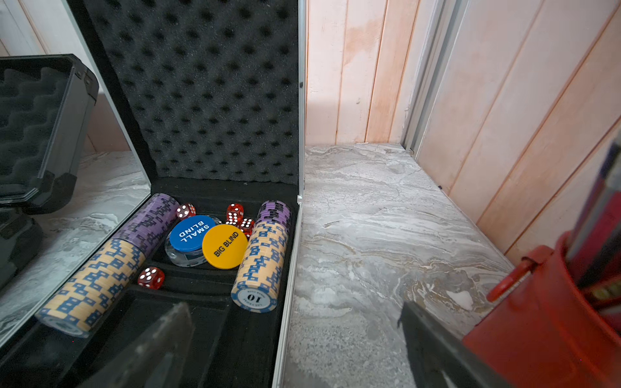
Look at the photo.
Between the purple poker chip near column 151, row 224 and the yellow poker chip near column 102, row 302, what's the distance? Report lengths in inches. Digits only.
3.1
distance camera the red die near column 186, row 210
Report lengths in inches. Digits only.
10.3
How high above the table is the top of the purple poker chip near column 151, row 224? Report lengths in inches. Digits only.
1.8
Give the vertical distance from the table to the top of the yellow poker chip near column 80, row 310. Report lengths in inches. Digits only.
1.9
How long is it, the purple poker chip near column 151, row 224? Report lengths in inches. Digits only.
2.5
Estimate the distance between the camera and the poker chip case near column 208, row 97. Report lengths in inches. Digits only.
9.3
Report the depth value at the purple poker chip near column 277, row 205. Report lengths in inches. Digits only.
10.0
